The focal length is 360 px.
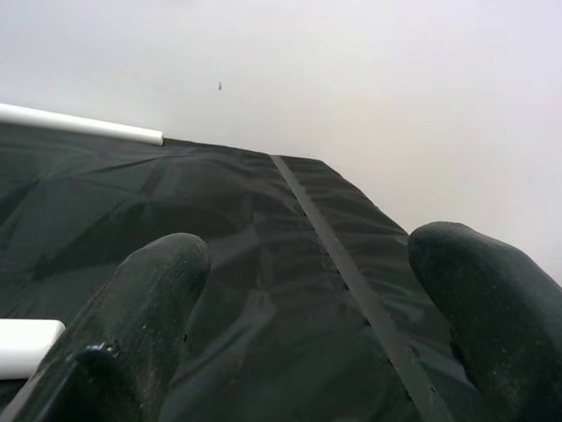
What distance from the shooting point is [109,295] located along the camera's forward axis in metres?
0.064

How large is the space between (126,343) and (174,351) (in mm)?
19

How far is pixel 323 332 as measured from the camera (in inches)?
9.14

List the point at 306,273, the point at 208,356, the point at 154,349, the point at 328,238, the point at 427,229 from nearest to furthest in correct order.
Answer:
the point at 154,349 → the point at 427,229 → the point at 208,356 → the point at 306,273 → the point at 328,238

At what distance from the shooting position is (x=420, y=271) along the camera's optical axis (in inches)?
3.77

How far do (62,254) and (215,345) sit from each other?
133 mm

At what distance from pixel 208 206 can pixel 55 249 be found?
6.13 inches

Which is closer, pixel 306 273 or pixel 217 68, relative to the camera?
pixel 306 273

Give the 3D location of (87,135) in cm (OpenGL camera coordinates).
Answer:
(-29.8, 10.4, -55.3)

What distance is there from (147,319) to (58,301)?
180mm

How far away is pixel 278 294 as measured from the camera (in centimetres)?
26.1

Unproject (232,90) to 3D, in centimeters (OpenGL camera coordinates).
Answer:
(-8.4, 20.0, -63.7)

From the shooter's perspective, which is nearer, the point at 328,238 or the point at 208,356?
the point at 208,356

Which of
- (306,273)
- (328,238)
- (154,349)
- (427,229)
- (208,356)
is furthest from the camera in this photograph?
(328,238)

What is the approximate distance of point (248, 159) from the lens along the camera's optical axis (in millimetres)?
606

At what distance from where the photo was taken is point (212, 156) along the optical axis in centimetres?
56.3

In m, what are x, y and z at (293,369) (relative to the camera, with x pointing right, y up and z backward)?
(0.008, -0.092, -0.198)

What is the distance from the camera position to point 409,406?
19.1cm

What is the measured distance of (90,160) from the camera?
1.438 ft

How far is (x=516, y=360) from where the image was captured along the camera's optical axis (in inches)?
2.47

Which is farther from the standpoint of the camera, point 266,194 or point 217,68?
point 217,68

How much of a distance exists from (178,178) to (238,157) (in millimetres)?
182

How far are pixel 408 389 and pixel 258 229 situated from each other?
0.647 ft
